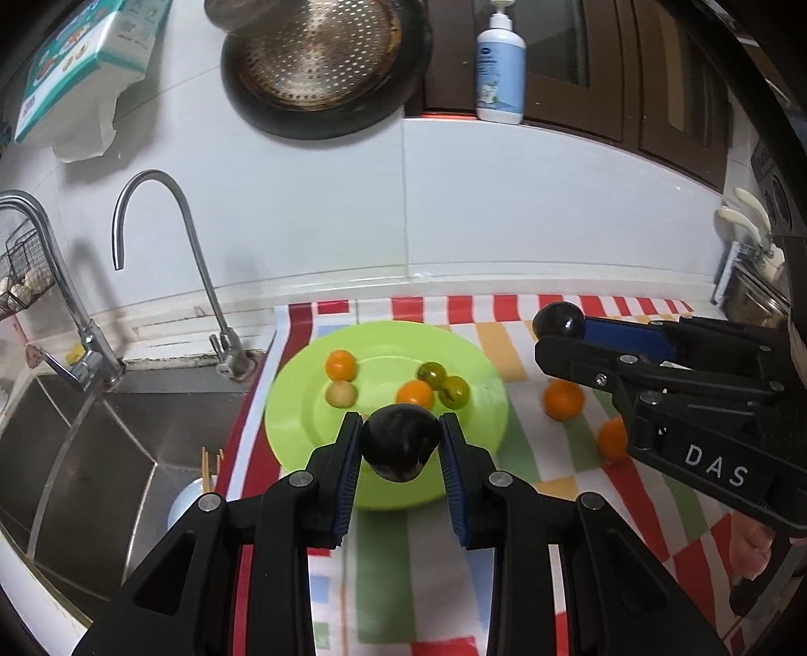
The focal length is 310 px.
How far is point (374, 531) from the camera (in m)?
0.191
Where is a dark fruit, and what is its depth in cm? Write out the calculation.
Position in the image: (399, 442)
Endpoints: (366, 420), (429, 459)
Span in pixels = √((429 - 366)² + (459 - 420)²) = 74 px
Real span ≈ 2.6 cm
Depth = focal length · real span / span in pixels = 310 · 2.6 / 74 = 10.9 cm
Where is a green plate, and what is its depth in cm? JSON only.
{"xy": [484, 404], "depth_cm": 26.4}
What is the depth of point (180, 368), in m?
0.359
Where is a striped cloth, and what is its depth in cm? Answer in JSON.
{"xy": [454, 580], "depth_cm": 15.9}
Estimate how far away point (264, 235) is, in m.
0.345
